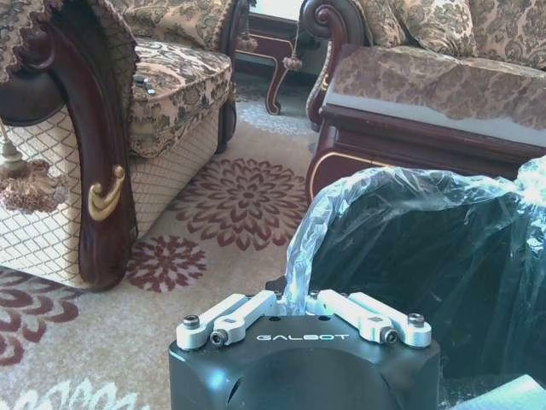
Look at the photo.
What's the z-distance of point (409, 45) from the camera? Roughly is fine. 178 cm
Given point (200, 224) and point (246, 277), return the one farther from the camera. Point (200, 224)
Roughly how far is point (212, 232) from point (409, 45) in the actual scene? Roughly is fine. 151 cm
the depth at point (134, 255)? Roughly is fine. 92 cm
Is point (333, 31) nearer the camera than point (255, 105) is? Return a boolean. True
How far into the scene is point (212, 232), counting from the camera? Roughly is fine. 104 cm
